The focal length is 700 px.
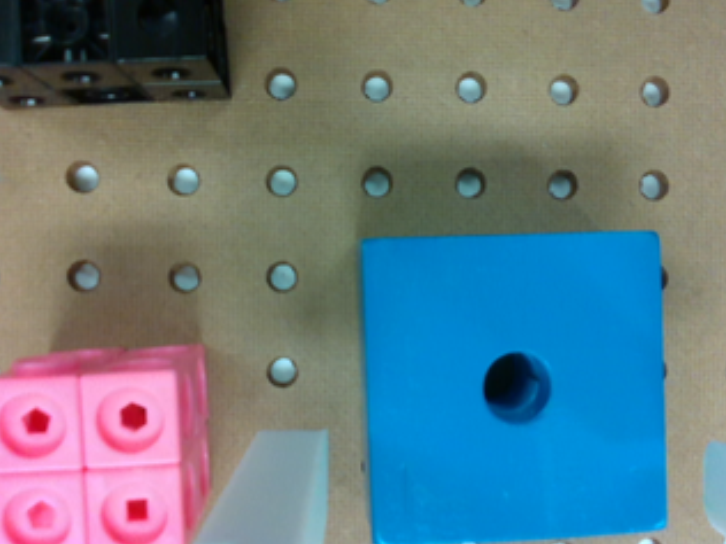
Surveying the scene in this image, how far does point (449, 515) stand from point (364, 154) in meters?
0.09

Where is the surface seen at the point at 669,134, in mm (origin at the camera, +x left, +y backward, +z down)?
(-84, -194, -38)

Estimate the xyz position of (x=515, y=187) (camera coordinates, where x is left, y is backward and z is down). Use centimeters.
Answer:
(-4.1, -19.1, -2.3)

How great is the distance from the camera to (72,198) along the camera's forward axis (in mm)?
182

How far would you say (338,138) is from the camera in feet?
0.61

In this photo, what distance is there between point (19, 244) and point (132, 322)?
0.03 m

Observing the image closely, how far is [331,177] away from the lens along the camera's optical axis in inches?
7.37

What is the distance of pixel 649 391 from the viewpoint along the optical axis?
0.535 ft

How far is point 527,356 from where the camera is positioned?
16.8 centimetres

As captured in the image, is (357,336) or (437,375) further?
(357,336)

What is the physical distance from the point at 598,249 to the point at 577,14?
0.07 meters

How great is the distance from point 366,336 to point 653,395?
0.221 ft

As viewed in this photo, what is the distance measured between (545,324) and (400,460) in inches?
1.77

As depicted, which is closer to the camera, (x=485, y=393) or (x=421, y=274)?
(x=421, y=274)

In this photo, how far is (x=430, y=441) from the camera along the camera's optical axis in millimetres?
159

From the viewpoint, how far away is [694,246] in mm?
195

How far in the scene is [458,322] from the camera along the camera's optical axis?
0.16 m

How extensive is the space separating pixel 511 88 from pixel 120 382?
0.405 ft

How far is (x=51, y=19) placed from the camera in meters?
0.15

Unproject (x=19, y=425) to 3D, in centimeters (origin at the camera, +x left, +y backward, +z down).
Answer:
(7.1, -14.8, 3.2)
